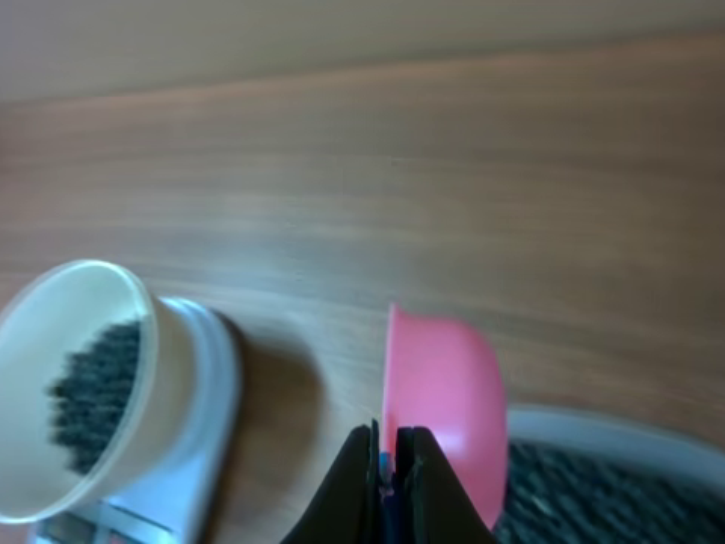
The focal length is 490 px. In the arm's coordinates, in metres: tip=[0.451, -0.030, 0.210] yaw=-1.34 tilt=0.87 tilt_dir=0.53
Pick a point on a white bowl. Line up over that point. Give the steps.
White bowl: pixel (88, 295)
Spot straight below the gripper: (507, 465)
Error right in the image ≈ -0.305 m
Error up in the image ≈ 0.118 m
Image right, in the arm's axes = (cos(yaw), sin(yaw)) = (cos(-1.34), sin(-1.34)) = (0.229, -0.973)
Image up, in the arm's axes = (-sin(yaw), cos(yaw)) = (0.973, 0.229)
Move = error right × image right + error up × image up = -0.305 × (0.229, -0.973) + 0.118 × (0.973, 0.229) = (0.045, 0.324) m
Target = tip + move = (0.451, -0.030) + (0.045, 0.324) = (0.496, 0.294) m
Length of the move = √(0.045² + 0.324²) = 0.327 m
Lined up to begin with (within 0.02 m)? 0.327 ≥ 0.02, so no
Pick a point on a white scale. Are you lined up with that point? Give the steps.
White scale: pixel (154, 514)
Spot straight below the gripper: (507, 465)
Error right in the image ≈ -0.253 m
Error up in the image ≈ -0.034 m
Image right, in the arm's axes = (cos(yaw), sin(yaw)) = (cos(-1.34), sin(-1.34)) = (0.229, -0.973)
Image up, in the arm's axes = (-sin(yaw), cos(yaw)) = (0.973, 0.229)
Move = error right × image right + error up × image up = -0.253 × (0.229, -0.973) + (-0.034) × (0.973, 0.229) = (-0.091, 0.238) m
Target = tip + move = (0.451, -0.030) + (-0.091, 0.238) = (0.360, 0.208) m
Length of the move = √((-0.091)² + 0.238²) = 0.255 m
Lined up (within 0.02 m)? 0.255 ≥ 0.02, so no
